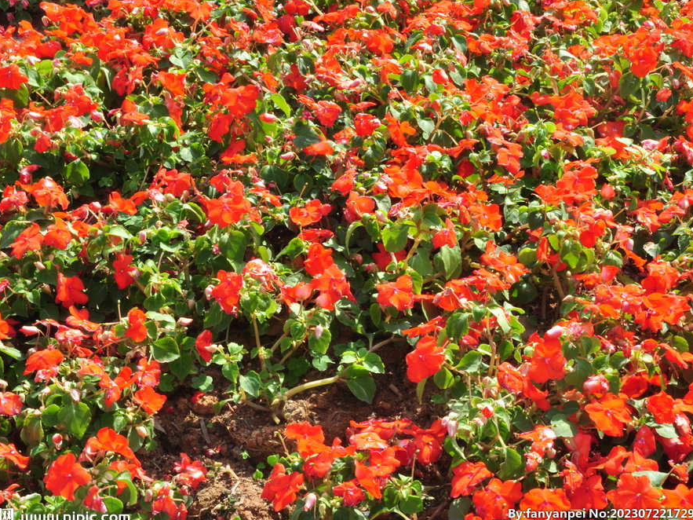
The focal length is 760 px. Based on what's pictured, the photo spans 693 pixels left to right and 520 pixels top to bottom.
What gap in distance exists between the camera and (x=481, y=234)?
301cm

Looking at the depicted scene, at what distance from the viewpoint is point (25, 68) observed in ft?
11.7

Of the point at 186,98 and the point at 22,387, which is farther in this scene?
the point at 186,98

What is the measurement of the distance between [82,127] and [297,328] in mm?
1543

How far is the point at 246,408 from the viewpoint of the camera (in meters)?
2.79

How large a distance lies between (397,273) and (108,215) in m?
1.25

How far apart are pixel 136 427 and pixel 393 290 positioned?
982 millimetres

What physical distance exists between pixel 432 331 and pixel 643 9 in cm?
269

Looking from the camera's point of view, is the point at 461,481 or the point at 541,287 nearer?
the point at 461,481

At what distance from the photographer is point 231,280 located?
8.49ft

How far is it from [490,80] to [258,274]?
1.57 m

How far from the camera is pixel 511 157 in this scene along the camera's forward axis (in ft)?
10.4

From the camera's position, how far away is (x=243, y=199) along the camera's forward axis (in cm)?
286

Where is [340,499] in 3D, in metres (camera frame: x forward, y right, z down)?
(2.29, -0.02, 0.72)

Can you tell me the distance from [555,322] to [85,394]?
1786 millimetres

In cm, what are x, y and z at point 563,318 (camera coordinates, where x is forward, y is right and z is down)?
(276, 79, 21)

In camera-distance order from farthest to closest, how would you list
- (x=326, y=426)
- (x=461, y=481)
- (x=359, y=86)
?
(x=359, y=86) → (x=326, y=426) → (x=461, y=481)

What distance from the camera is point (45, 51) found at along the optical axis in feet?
12.5

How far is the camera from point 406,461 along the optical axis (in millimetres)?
2505

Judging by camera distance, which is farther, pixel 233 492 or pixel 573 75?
pixel 573 75

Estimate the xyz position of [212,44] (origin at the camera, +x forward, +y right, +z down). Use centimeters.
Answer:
(367, -64, -103)

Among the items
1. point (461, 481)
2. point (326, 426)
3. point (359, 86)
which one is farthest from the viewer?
point (359, 86)

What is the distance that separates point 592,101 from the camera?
3721mm
